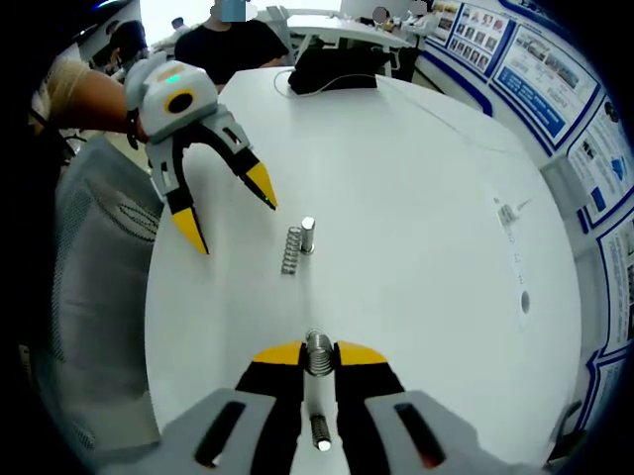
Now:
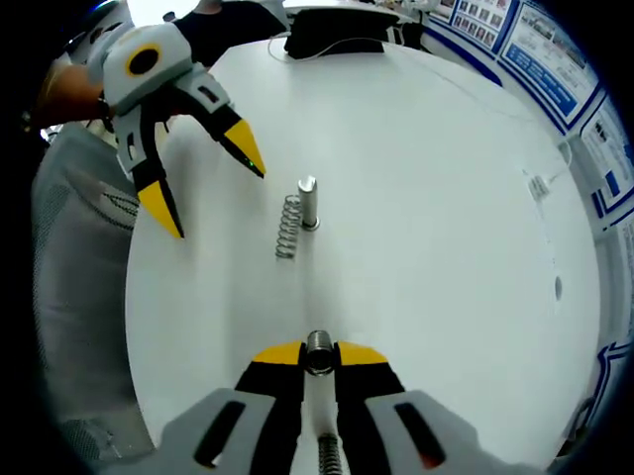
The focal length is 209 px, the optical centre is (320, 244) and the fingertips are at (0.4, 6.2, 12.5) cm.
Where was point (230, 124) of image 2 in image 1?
[250, 165]
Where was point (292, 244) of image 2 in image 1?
[293, 264]
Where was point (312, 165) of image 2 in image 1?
[311, 193]
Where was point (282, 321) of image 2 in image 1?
[282, 325]
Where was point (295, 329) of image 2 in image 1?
[294, 331]
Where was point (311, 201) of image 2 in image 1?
[309, 235]
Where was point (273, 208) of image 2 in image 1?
[280, 234]
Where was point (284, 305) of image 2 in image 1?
[285, 312]
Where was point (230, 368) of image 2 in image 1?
[230, 369]
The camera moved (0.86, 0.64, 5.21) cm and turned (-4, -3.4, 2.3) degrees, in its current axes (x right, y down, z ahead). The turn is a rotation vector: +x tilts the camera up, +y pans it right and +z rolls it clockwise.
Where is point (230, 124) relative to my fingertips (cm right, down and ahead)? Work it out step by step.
Match in image 1: (250, 165)
Lens distortion: too large to triangulate
Estimated depth ≈ 13.1 cm
Right of the camera ≈ -7.0 cm
Down from the camera ≈ -9.3 cm
Offset = (right, down, depth) − fingertips = (-7.0, -9.3, 13.1) − (0.4, 6.2, 12.5) = (-7.4, -15.5, 0.6) cm
Between the fingers? no
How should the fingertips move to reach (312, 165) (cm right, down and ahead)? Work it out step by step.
Match in image 1: (311, 193)
Lens distortion: too large to triangulate
Estimated depth ≈ 19.6 cm
Right of the camera ≈ -0.8 cm
Down from the camera ≈ -7.7 cm
Offset = (right, down, depth) − fingertips = (-0.8, -7.7, 19.6) − (0.4, 6.2, 12.5) = (-1.2, -13.9, 7.1) cm
Between the fingers? no
